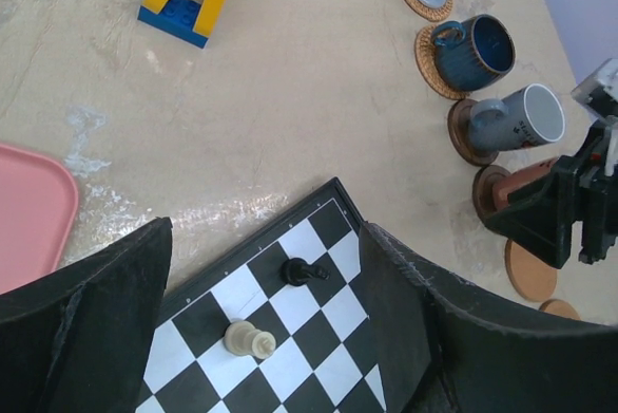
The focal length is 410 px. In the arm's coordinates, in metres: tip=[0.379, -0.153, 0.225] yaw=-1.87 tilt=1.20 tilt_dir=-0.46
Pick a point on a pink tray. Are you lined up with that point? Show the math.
Pink tray: pixel (10, 199)
Spot straight below the gripper: (168, 269)
Gap right in the image: about -0.116 m
Gap up in the image: about 0.044 m
Image right, in the arm's axes = (cos(yaw), sin(yaw)) = (cos(-1.87), sin(-1.87)) = (-0.295, -0.956)
Image up, in the arm's axes = (-sin(yaw), cos(yaw)) = (0.956, -0.295)
Move = gap right * image right + gap up * image up = -0.116 * (-0.295, -0.956) + 0.044 * (0.956, -0.295) = (0.076, 0.098) m
Target = tip + move = (0.379, -0.153) + (0.076, 0.098) = (0.455, -0.055) m
Length of the move = sqrt(0.076^2 + 0.098^2) = 0.124 m
Lined up (within 0.02 m)? 0.124 >= 0.02, so no
